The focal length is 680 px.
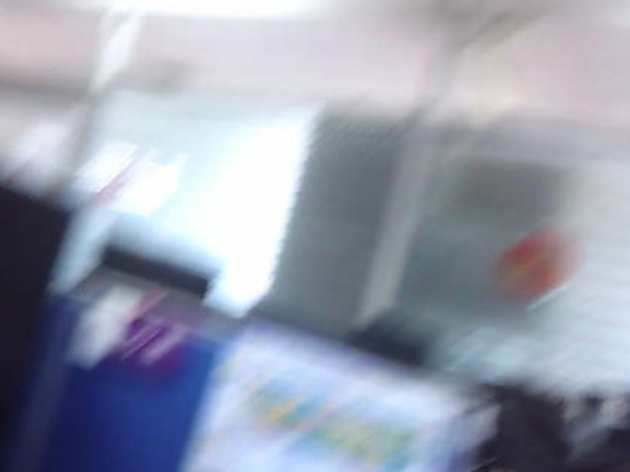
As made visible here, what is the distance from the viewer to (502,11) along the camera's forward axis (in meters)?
2.717

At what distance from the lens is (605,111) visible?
2.526 metres

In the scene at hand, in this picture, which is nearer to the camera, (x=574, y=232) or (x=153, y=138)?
(x=574, y=232)

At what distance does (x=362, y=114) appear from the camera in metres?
2.831

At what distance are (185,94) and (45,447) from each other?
2379 millimetres

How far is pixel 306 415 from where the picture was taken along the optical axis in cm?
80.5

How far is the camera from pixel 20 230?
0.694m

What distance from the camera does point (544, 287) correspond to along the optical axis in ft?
8.183

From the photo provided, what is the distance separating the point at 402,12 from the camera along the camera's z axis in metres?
2.850

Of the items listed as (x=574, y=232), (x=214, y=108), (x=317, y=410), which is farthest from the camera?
(x=214, y=108)

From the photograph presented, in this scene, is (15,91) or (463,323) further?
(15,91)

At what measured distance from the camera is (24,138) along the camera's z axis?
3.362 m

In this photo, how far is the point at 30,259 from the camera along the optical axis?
0.713m

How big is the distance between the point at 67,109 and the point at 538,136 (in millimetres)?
2166

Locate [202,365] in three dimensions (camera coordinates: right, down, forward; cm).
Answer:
(-14.7, 16.9, 87.0)

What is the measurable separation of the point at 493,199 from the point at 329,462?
6.461 feet

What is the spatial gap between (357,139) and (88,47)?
57.91 inches

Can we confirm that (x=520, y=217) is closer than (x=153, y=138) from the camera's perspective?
Yes

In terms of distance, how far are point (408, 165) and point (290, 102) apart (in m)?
0.596

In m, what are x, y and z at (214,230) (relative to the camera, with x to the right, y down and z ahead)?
(-0.443, -0.023, 2.960)

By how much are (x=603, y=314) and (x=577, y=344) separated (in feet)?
0.449

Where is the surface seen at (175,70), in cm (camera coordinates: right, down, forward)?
(-64.6, -76.0, 316.1)

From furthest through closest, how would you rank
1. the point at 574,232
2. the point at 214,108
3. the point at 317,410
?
1. the point at 214,108
2. the point at 574,232
3. the point at 317,410
